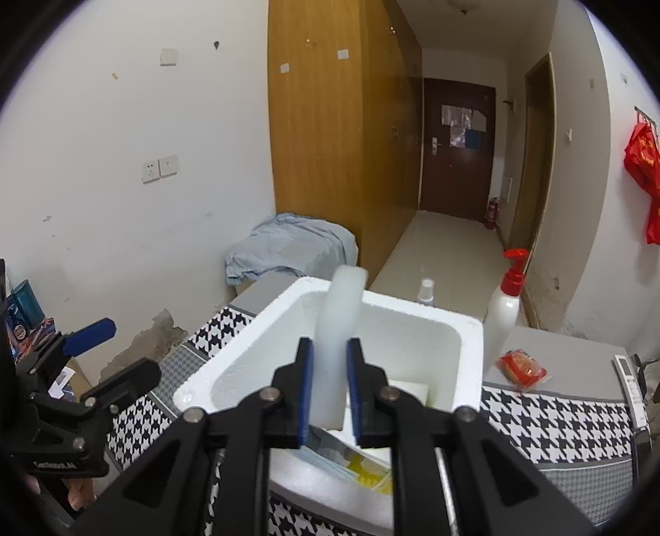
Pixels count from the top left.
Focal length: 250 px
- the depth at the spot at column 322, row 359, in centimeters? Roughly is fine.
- 12 cm
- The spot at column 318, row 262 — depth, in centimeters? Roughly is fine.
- 119 cm
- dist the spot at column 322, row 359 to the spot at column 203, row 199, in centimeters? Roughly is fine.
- 119 cm
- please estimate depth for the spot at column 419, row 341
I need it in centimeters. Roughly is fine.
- 21 cm
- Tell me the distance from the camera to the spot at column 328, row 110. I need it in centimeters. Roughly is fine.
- 111 cm
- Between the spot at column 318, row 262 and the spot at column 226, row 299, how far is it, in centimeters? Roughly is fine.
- 60 cm
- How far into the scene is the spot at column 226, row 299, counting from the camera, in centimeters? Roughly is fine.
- 136 cm
